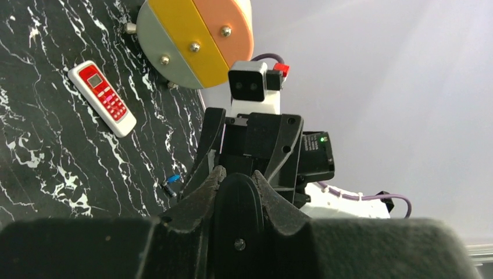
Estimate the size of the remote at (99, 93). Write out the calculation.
Physical size: about 13.2 cm
Edges: (78, 65), (129, 131)
Size in the image = sqrt((129 - 78)^2 + (131 - 65)^2) = 83 px
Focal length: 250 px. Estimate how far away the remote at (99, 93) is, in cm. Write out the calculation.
Depth = focal length * physical size / size in the image = 250 * 13.2 / 83 = 39.8 cm
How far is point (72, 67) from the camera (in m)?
0.40
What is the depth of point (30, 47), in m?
0.34
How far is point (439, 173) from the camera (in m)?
0.71
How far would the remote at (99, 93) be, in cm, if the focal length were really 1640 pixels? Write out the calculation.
Depth = focal length * physical size / size in the image = 1640 * 13.2 / 83 = 260.8 cm
